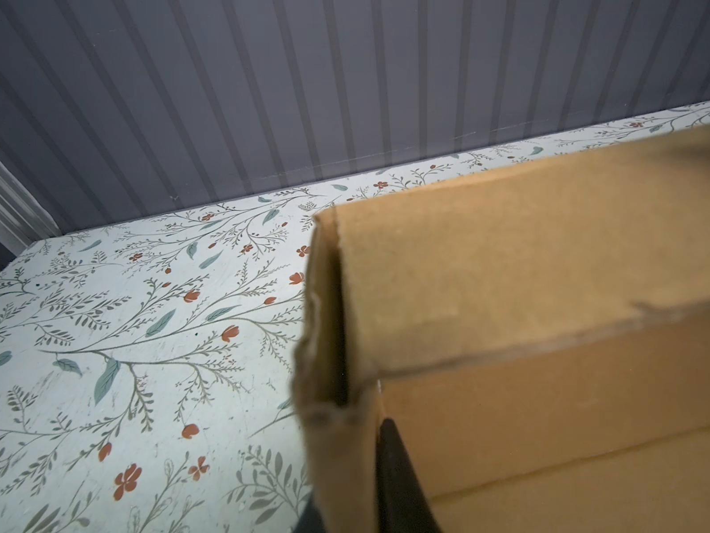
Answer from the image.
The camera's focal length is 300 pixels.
Is the surface at <120, 149> less than 100 centimeters out from the lens?
yes
Is the surface at <586, 117> less than 20 centimeters out from the lens?
no
Is the surface at <244, 65> less than 20 centimeters out from the lens?
no
Is the surface at <237, 327> less than 50 centimeters out from the lens?
yes
Is the surface at <100, 479> less than 40 centimeters out from the lens?
yes
Is the surface at <275, 341> less than 60 centimeters out from the lens?
yes
Distance of the surface at <467, 239> from the lens, in centimeters?
approx. 6.4 centimeters
